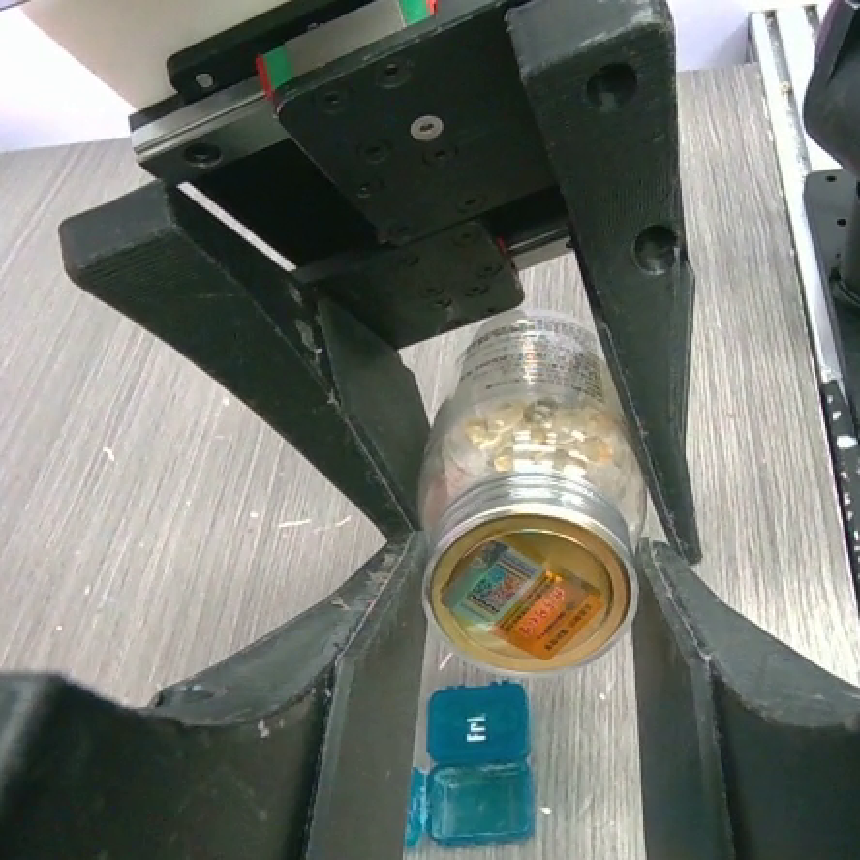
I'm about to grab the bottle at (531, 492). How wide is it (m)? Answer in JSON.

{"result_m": 0.047}

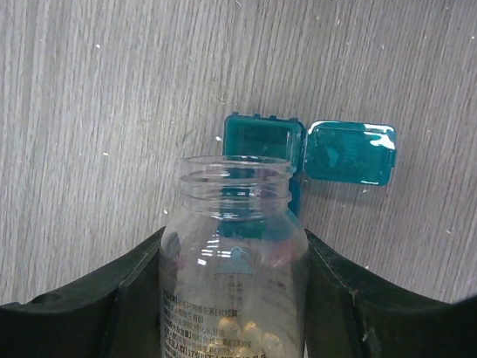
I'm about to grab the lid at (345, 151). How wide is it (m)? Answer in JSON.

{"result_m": 0.028}

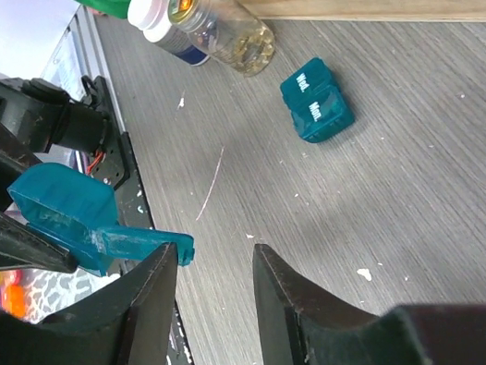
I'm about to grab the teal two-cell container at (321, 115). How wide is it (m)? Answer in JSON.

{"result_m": 0.040}

